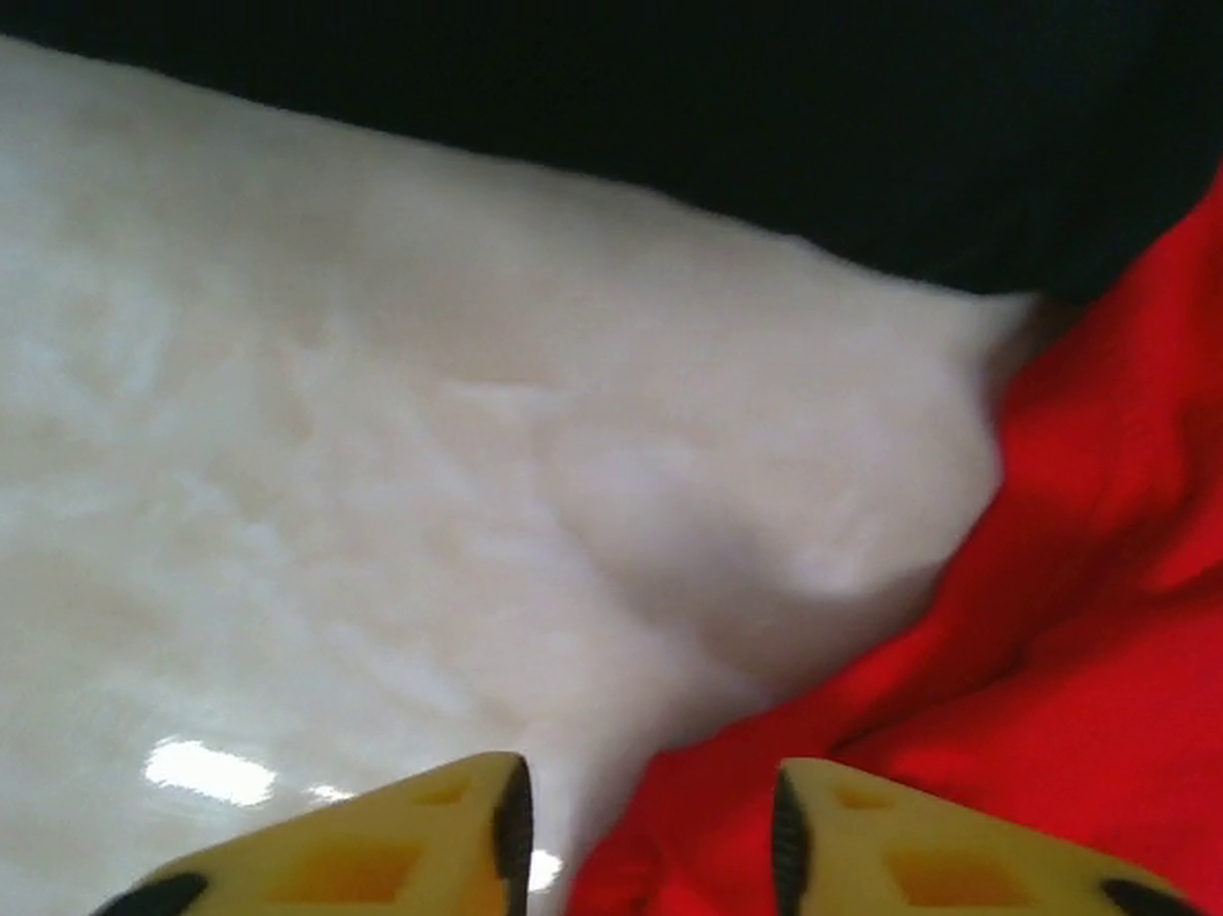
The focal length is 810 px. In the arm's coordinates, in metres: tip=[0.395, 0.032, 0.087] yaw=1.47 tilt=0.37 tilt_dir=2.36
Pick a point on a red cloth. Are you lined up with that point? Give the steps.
Red cloth: pixel (1104, 678)
Spot straight below the gripper: (565, 612)
Offset right in the image ≈ 0.100 m
Offset up in the image ≈ -0.010 m
Image right, in the arm's axes = (cos(yaw), sin(yaw)) = (cos(1.47), sin(1.47)) = (0.101, 0.995)
Image up, in the arm's axes = (-sin(yaw), cos(yaw)) = (-0.995, 0.101)
Move = offset right × image right + offset up × image up = 0.100 × (0.101, 0.995) + (-0.010) × (-0.995, 0.101) = (0.020, 0.098) m
New position = tip + move = (0.395, 0.032) + (0.020, 0.098) = (0.415, 0.130) m
Length of the move = √(0.020² + 0.098²) = 0.100 m
Lined up (within 0.02 m)? 0.100 ≥ 0.02, so no
